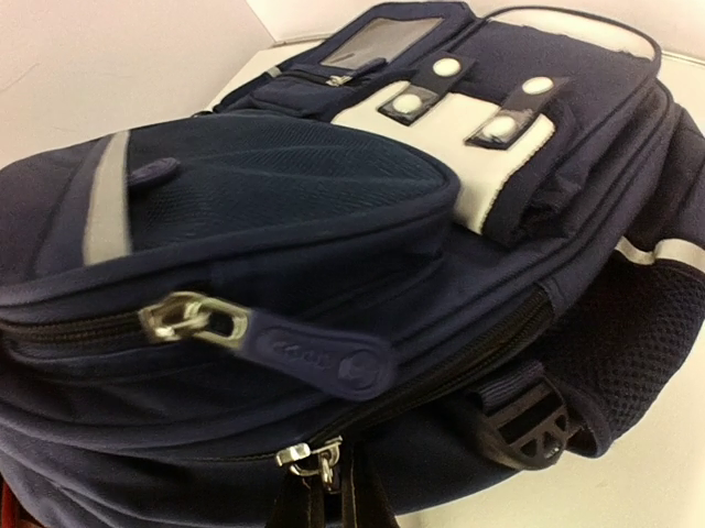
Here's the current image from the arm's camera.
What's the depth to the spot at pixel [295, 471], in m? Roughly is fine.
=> 0.08 meters, roughly.
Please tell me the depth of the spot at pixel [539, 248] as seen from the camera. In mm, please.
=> Approximately 105 millimeters.
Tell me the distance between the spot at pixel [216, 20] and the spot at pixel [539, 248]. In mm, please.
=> roughly 638 millimeters
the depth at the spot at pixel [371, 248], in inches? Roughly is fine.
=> Close to 3 inches.
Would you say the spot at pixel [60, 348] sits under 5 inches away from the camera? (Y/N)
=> Y
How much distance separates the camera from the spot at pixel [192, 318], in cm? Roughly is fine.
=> It's about 6 centimeters away.
